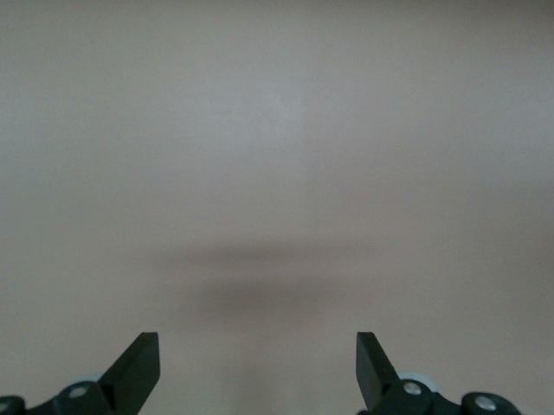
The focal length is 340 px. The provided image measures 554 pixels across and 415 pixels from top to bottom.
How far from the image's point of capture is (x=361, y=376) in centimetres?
14.1

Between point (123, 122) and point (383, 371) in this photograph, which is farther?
point (123, 122)

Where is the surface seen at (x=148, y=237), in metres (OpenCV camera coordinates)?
(-0.234, 0.047, 0.596)

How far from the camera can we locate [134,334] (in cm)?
61.5

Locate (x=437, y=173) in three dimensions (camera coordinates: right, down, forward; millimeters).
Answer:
(283, -68, 599)

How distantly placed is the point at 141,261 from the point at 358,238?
1.295ft

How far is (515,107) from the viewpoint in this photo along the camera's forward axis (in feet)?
1.934

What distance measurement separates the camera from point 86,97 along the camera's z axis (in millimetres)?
560

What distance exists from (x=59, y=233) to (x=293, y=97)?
1.557ft

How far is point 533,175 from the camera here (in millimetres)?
608

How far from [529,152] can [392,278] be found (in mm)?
336

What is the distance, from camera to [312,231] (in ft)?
1.990

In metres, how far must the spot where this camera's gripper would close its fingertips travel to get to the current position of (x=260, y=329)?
0.490

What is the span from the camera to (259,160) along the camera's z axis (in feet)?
1.919

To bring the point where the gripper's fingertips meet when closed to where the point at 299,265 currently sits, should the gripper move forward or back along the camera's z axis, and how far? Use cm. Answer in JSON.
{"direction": "forward", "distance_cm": 44.9}

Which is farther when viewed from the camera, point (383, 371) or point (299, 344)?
point (299, 344)

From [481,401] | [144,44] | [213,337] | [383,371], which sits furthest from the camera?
[213,337]

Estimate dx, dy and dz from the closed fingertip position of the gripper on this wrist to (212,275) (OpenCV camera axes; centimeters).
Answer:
(-11.2, 5.4, 44.5)

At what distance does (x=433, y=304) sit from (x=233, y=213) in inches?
16.20

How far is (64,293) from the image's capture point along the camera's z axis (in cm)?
60.3

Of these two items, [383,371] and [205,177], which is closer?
[383,371]

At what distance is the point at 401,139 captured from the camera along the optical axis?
58.9 centimetres

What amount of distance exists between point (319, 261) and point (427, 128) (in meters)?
0.303

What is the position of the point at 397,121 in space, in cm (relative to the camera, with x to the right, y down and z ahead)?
(20.6, -15.7, 58.4)

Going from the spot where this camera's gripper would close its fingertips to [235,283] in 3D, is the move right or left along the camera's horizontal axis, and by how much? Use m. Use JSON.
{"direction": "left", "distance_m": 0.071}

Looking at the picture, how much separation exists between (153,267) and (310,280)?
0.935ft

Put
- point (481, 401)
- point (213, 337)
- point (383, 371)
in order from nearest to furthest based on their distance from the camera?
point (481, 401) < point (383, 371) < point (213, 337)
